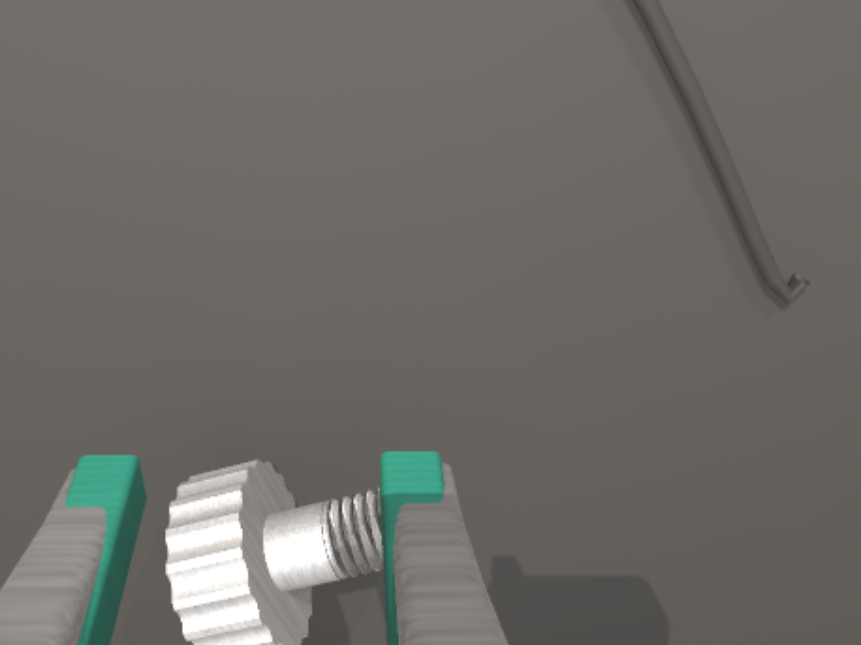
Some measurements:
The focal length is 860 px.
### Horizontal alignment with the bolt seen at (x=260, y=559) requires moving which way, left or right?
Left.

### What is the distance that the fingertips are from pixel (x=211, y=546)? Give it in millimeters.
125 millimeters.

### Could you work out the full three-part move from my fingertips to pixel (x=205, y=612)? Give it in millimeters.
Left: 23 millimeters, down: 110 millimeters, forward: 63 millimeters.

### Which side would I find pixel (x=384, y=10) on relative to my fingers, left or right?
Right.

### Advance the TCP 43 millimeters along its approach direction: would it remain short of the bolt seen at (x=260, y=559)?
Yes.

